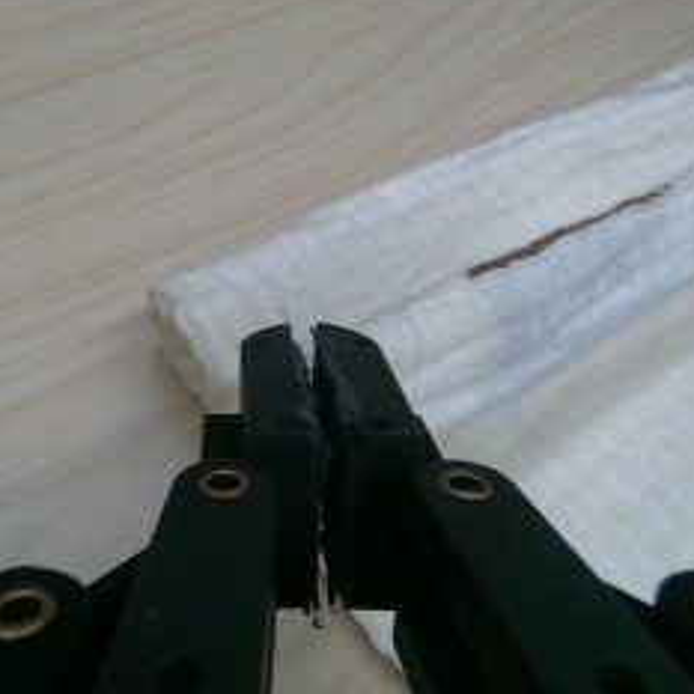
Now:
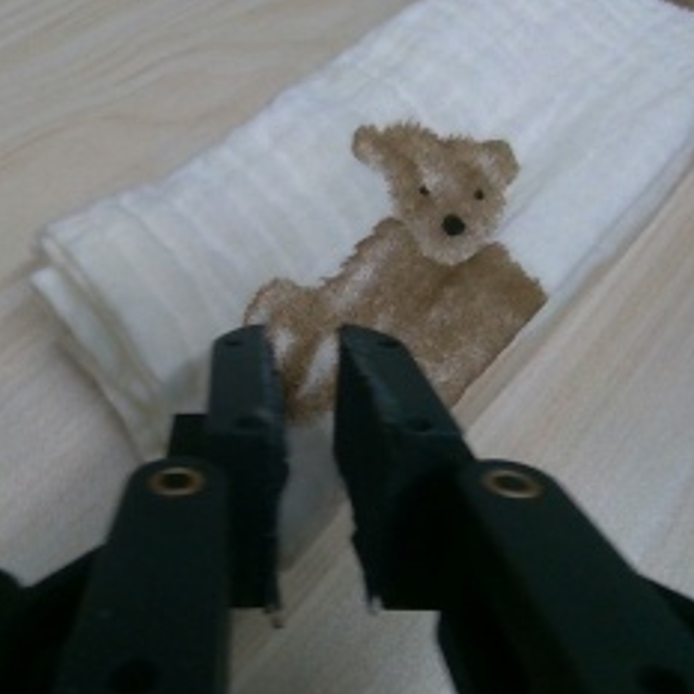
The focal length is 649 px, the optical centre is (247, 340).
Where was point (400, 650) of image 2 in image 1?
out of view
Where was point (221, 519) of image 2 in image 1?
on the gripper
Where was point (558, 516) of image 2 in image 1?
on the gripper
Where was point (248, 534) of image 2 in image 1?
on the gripper
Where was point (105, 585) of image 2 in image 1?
on the gripper
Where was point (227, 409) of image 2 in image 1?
on the gripper
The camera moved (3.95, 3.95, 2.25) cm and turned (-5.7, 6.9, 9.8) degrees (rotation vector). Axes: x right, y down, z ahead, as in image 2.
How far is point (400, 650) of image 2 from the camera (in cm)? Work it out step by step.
Match in image 1: out of view, so can't triangulate
Estimated depth ~ 10.8 cm
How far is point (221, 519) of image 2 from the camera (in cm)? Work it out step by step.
Match in image 1: it moves with the camera, so can't triangulate
Estimated depth ~ 6.5 cm
